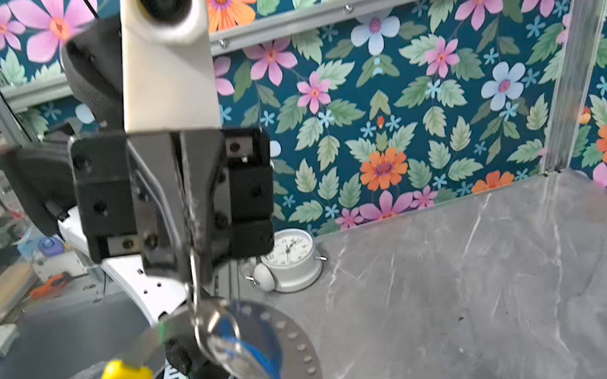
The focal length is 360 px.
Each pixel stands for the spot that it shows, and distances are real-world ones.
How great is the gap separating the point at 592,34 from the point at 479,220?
1.237ft

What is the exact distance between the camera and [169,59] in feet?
0.572

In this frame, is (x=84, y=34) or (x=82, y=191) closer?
(x=82, y=191)

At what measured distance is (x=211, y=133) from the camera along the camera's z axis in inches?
6.86

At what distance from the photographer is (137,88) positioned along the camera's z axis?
0.579 feet

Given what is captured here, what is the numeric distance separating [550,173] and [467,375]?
51.8cm

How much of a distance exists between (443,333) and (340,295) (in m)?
0.165

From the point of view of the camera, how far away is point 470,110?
0.781 m

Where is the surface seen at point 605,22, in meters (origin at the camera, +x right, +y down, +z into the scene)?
(0.532, -0.276, 0.707)

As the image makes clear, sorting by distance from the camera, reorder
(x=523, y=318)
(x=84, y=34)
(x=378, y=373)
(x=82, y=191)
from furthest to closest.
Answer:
(x=523, y=318) > (x=378, y=373) > (x=84, y=34) > (x=82, y=191)

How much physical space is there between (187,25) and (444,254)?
607mm

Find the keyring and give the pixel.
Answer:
(302,356)

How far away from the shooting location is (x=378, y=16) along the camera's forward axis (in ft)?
2.182

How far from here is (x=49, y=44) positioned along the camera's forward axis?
564mm

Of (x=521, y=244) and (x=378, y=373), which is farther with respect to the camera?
(x=521, y=244)

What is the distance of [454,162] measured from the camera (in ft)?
2.716

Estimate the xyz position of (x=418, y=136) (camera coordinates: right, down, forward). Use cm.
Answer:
(23.7, -10.0, 78.3)

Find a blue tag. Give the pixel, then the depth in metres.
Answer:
[258,358], 0.108 metres

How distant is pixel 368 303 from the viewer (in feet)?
1.947
